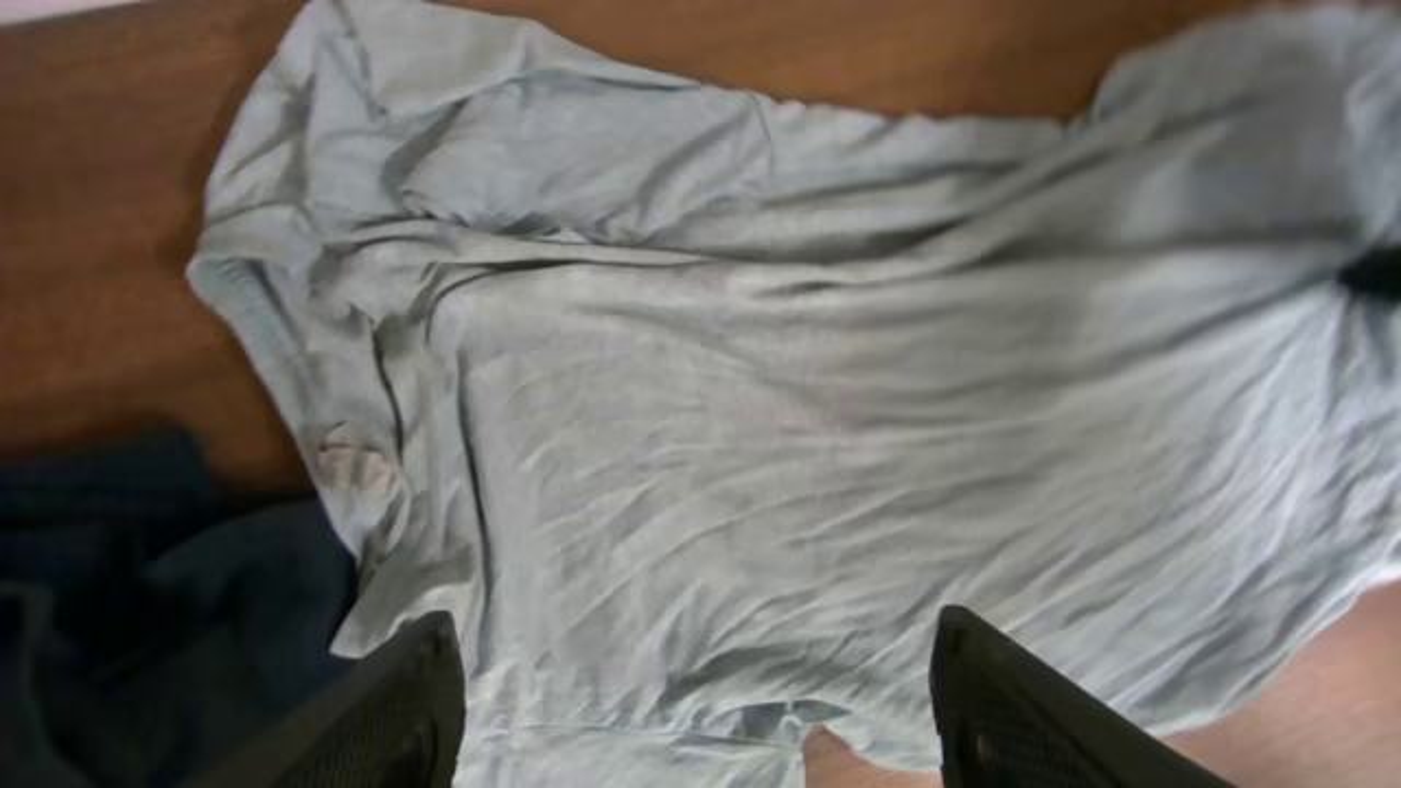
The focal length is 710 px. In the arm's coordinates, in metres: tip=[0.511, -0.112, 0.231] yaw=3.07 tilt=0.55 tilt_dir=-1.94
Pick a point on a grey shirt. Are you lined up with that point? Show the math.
Grey shirt: at (756, 373)
Where the gripper would land: (609, 502)
Gap right in the picture ≈ 0.070 m
Gap up in the picture ≈ 0.062 m
Picture right, in the arm's axes = (cos(yaw), sin(yaw)) = (cos(3.07), sin(3.07)) = (-0.997, 0.072)
Picture up, in the arm's axes = (-sin(yaw), cos(yaw)) = (-0.072, -0.997)
Move = gap right × picture right + gap up × picture up = 0.070 × (-0.997, 0.072) + 0.062 × (-0.072, -0.997) = (-0.074, -0.057) m
Target = tip + move = (0.511, -0.112) + (-0.074, -0.057) = (0.437, -0.169) m
Distance to move = √((-0.074)² + (-0.057)²) = 0.093 m
Lined up (within 0.02 m)? 0.093 ≥ 0.02, so no
